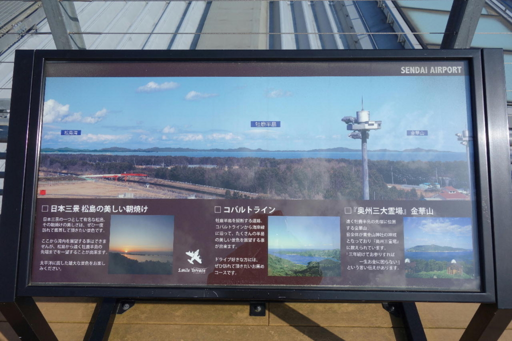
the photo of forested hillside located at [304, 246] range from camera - 32.8 inches
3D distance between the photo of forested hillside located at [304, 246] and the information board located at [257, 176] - 6.2 inches
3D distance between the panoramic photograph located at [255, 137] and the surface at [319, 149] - 4.9 inches
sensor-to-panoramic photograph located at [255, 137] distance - 34.3 inches
